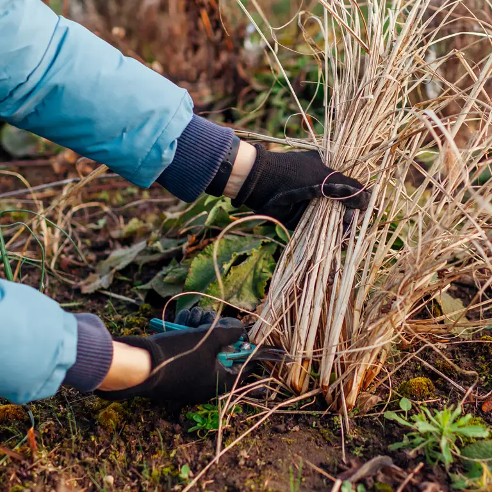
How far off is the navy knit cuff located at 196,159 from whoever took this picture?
0.979 meters
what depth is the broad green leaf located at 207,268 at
1.140 meters
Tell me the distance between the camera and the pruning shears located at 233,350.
0.952 meters
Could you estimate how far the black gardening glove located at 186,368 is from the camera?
0.909 meters
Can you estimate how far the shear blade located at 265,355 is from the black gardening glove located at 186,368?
0.105 meters
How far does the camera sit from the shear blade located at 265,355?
0.958 meters
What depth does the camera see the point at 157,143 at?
0.960 meters
